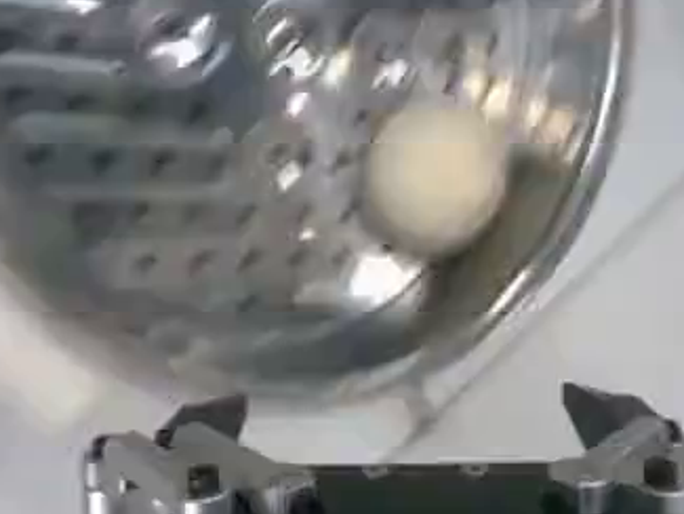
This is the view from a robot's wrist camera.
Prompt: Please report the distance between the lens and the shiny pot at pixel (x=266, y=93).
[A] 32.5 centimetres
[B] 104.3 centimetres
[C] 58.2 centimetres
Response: [A] 32.5 centimetres

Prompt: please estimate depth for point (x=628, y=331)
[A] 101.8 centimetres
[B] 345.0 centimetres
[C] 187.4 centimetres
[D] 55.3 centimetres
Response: [D] 55.3 centimetres

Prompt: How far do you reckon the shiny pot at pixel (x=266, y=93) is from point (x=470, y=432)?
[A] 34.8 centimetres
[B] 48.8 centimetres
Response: [A] 34.8 centimetres

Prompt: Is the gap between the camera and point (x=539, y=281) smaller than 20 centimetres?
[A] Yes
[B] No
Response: [B] No

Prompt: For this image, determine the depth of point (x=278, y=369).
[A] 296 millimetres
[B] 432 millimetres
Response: [A] 296 millimetres

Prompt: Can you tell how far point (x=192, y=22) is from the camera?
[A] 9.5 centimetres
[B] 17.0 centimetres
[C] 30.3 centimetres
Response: [C] 30.3 centimetres

